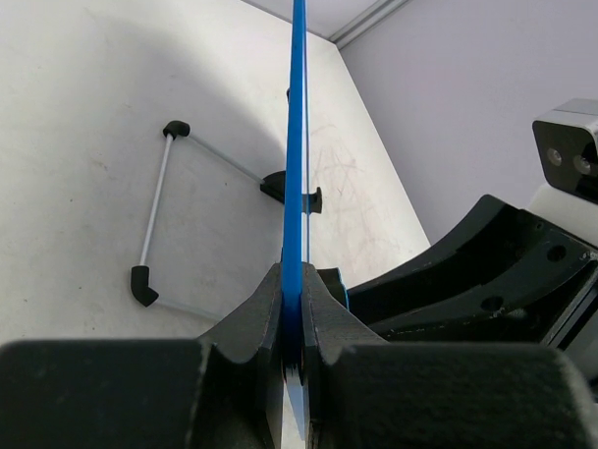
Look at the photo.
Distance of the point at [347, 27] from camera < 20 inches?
no
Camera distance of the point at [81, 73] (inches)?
Estimated at 10.6 inches.
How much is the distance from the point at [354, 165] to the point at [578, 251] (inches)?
Around 18.5 inches.
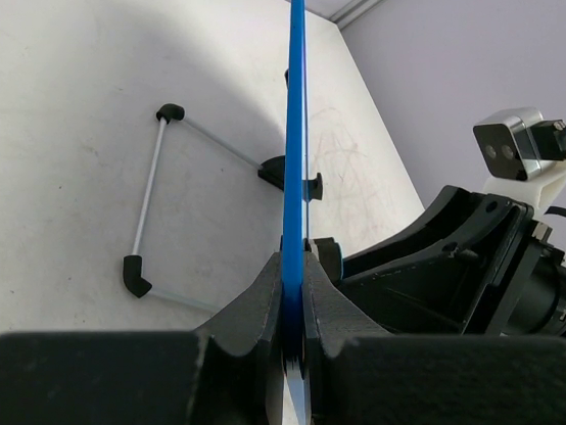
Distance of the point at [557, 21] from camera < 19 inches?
no
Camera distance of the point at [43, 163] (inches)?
Estimated at 9.0 inches.
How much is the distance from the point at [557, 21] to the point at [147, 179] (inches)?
Around 28.4 inches.
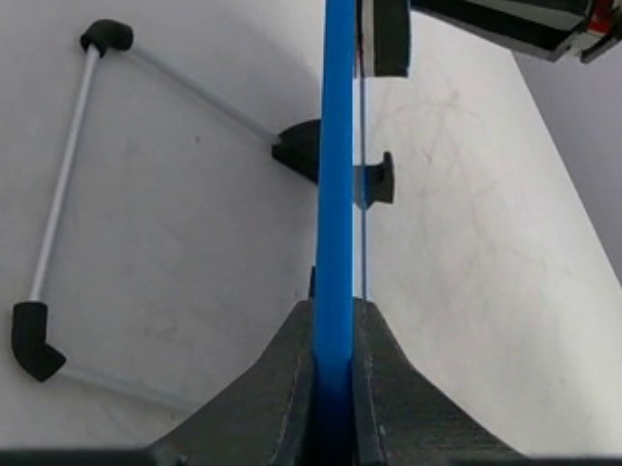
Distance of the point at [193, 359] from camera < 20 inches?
yes
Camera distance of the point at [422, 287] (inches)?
Estimated at 17.6 inches.
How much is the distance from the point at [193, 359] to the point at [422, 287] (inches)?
Around 7.6 inches.
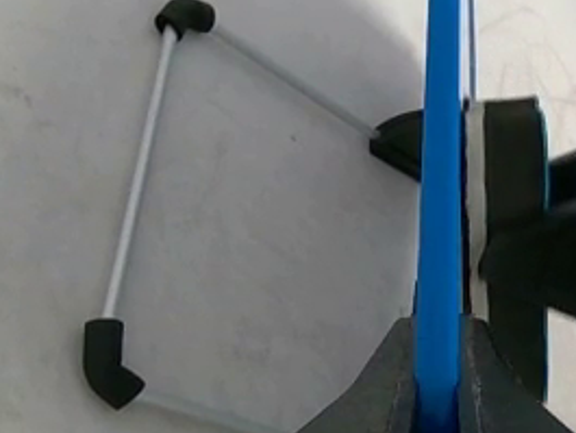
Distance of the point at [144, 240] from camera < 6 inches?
no
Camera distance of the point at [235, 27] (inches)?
Estimated at 13.9 inches.
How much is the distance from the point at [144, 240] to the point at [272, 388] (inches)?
Around 2.5 inches.
